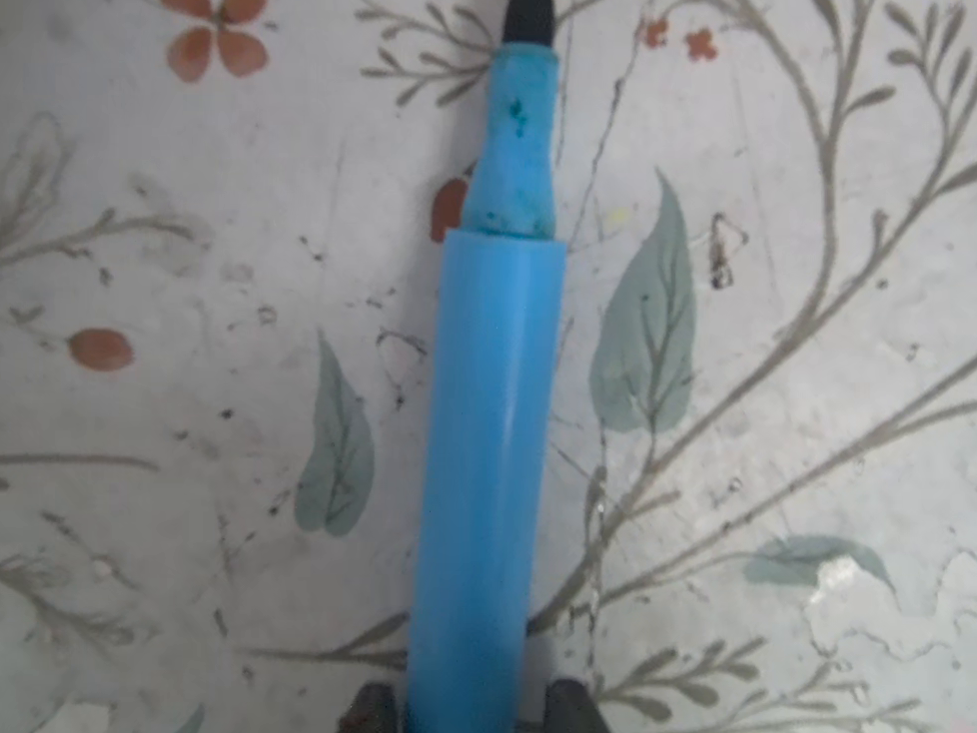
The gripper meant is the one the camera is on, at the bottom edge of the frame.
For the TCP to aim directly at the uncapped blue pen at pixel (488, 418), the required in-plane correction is 0 centimeters to the right and 4 centimeters up.
